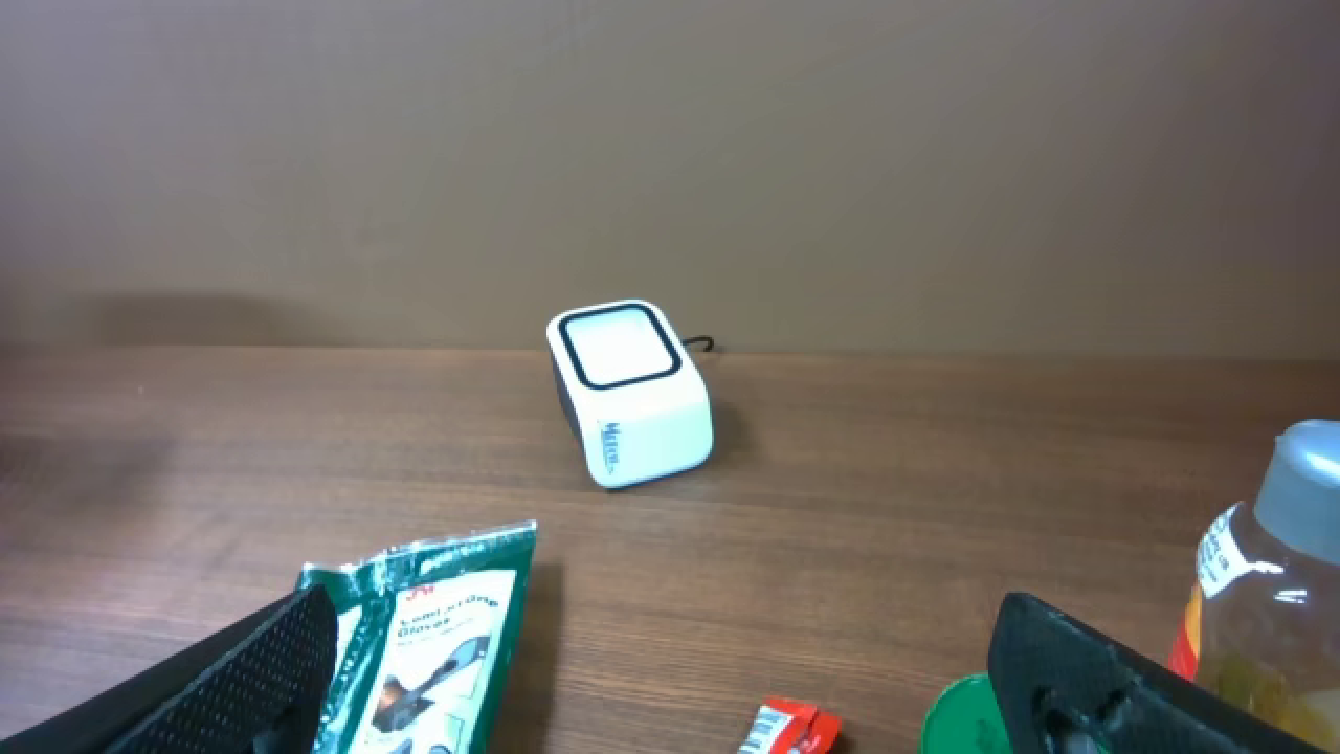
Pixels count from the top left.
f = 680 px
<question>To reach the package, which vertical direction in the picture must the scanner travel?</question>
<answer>down</answer>
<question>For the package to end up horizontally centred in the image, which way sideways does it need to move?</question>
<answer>right</answer>
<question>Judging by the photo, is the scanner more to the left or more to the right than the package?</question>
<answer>right</answer>
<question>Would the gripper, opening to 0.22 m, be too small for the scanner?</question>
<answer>nope</answer>
